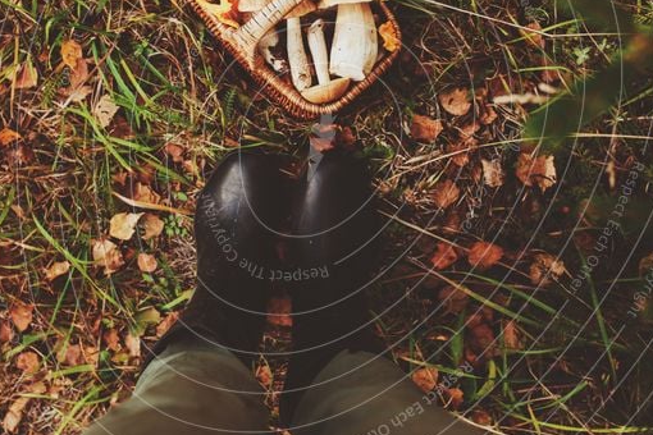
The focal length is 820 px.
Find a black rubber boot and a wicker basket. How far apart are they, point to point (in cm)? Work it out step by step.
Black rubber boot: pixel (329, 270), depth: about 100.2 cm
Wicker basket: pixel (279, 9), depth: about 92.9 cm
Difference in the image plane: about 30.8 cm
Depth difference = 100.2 - 92.9 = 7.3 cm
Total distance = sqrt(difference in the image plane^2 + depth difference^2) = sqrt(30.8^2 + 7.3^2) = 31.7 cm
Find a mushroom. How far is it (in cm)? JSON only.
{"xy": [354, 41], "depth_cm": 94.7}
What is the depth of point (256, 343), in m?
1.023
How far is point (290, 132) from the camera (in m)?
1.030
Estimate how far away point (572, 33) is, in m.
1.022
